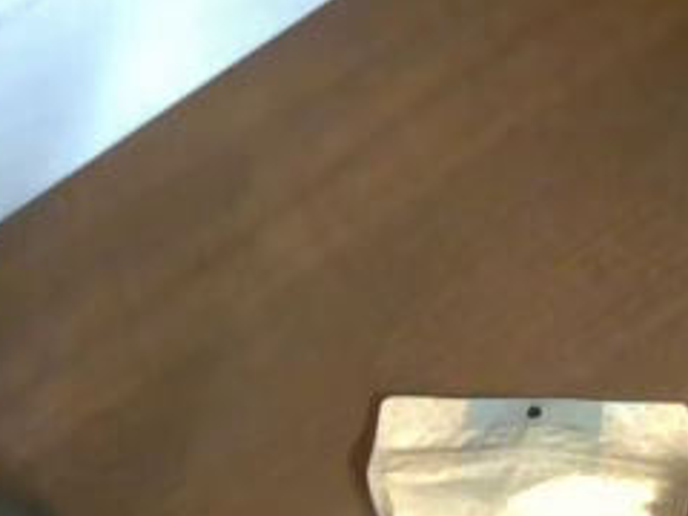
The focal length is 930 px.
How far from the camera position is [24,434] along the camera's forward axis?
1.876 ft

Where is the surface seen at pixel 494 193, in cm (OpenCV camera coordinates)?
(8.4, -3.6, 51.3)

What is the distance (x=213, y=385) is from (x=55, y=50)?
0.651 ft

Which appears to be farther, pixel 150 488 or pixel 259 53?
pixel 259 53

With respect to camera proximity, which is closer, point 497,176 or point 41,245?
point 497,176

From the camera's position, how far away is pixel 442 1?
57.0 centimetres

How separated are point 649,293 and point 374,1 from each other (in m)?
0.255

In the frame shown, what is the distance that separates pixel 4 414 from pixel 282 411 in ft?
0.566

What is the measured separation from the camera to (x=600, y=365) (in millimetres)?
457

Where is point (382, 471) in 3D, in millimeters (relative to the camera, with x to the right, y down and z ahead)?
(20, 104, 455)

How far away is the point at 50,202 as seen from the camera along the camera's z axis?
62.4cm

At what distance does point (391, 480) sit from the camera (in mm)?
450

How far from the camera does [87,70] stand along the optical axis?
22.35 inches

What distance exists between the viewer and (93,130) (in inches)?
23.83

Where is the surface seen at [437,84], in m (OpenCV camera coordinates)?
(0.057, -0.101, 0.551)

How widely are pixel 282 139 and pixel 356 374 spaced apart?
15.5 centimetres

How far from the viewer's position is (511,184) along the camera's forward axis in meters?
0.511

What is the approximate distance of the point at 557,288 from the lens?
18.91 inches

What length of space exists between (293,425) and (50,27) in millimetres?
244

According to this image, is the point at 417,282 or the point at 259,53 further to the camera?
the point at 259,53

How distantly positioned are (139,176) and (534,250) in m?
0.253
